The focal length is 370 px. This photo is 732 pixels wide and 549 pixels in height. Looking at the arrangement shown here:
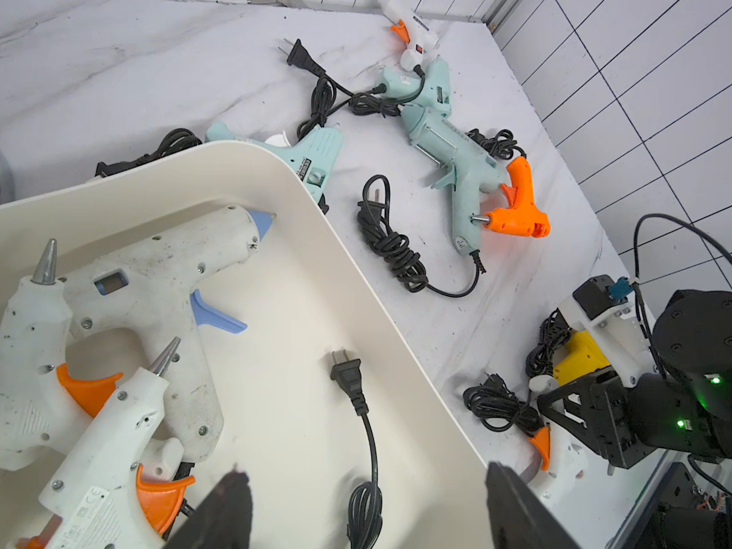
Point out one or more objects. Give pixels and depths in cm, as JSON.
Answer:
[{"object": "black plug", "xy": [347, 373], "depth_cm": 32.0}, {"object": "small white glue gun", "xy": [564, 462], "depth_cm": 36.5}, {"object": "storage box", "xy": [283, 381], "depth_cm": 31.1}]

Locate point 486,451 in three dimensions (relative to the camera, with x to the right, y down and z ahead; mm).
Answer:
(121, 168, 381)

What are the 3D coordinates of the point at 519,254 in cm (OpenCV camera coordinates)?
(21.1, -2.6, 51.8)

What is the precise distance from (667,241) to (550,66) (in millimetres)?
344

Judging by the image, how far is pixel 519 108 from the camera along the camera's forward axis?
2.159 ft

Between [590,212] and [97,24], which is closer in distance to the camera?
[97,24]

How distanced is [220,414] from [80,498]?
0.299 ft

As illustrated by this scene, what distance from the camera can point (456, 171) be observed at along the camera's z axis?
47.0 cm

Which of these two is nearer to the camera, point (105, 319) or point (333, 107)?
point (105, 319)

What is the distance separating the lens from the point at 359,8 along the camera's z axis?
1.811 ft

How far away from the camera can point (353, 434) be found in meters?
0.325

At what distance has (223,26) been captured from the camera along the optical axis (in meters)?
0.409

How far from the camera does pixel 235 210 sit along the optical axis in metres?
0.296

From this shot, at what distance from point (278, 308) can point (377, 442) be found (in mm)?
141

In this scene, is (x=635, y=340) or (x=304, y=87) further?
(x=304, y=87)

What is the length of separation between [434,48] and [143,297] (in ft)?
1.792

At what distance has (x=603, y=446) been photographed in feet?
1.026

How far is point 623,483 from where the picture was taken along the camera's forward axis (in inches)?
18.11
